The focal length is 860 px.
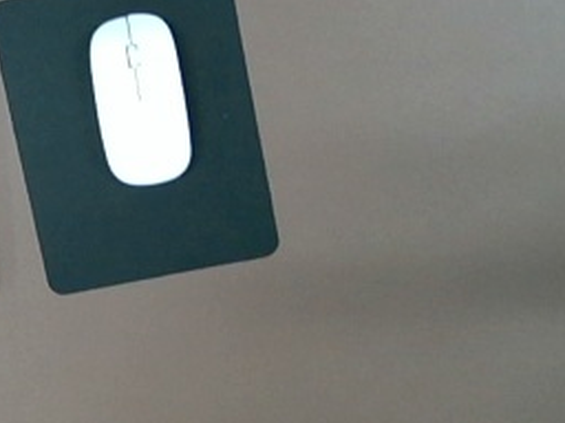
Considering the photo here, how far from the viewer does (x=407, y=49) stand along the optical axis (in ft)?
1.96

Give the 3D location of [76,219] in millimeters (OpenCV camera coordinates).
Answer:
(-143, 6, 580)

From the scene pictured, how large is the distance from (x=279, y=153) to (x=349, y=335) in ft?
0.46

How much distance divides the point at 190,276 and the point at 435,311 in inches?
6.81

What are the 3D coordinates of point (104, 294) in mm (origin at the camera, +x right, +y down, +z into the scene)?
(-125, 58, 592)

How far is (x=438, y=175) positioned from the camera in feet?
2.01

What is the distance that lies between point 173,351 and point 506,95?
0.941 ft

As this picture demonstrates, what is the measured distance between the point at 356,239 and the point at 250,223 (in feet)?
0.24

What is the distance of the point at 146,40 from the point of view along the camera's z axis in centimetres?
54.8

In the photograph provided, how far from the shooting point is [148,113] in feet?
1.83

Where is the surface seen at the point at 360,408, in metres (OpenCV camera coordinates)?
(0.053, 0.141, 0.632)

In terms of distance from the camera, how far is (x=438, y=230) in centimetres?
61.9

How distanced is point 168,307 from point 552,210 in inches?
10.70

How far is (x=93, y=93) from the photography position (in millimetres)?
568

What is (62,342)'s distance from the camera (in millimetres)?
593

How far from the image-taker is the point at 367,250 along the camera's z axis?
24.18 inches

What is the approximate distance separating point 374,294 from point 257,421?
124 millimetres

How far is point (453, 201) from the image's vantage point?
61.7cm
